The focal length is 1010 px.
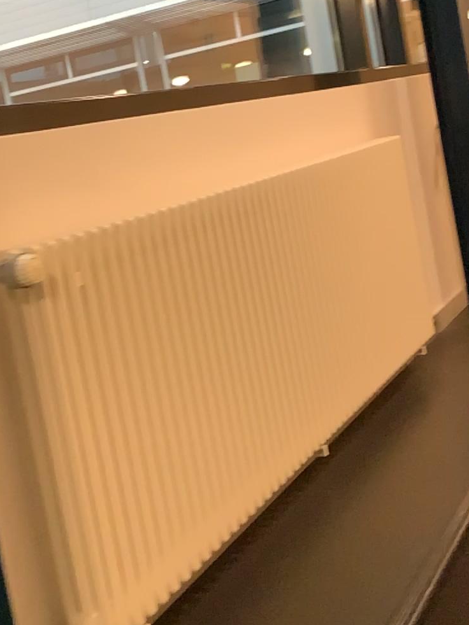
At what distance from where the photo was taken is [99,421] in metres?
1.91

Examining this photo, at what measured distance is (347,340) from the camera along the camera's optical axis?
10.1 ft

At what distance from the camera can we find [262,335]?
8.35 feet

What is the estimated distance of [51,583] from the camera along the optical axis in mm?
1865

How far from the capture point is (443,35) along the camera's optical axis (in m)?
4.05

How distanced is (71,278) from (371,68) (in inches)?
95.2

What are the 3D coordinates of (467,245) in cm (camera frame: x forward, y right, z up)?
(414, 93, 27)

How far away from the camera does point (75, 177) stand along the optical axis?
2.07m

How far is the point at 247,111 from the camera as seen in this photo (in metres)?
2.86

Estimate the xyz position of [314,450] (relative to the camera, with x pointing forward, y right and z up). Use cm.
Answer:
(283, 21, -37)

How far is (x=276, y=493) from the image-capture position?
271 centimetres

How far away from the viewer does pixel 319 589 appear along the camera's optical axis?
2193 millimetres

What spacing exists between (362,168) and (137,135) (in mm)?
1212

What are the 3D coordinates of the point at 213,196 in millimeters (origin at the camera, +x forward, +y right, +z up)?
(2392, -48, 273)
